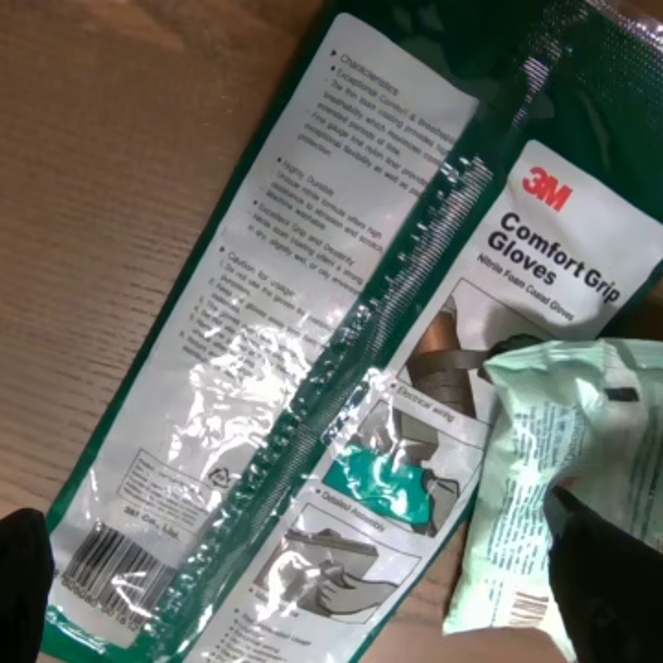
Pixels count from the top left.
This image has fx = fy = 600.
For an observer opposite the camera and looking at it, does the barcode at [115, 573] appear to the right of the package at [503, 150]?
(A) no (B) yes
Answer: B
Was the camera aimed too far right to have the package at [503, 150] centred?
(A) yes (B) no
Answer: B
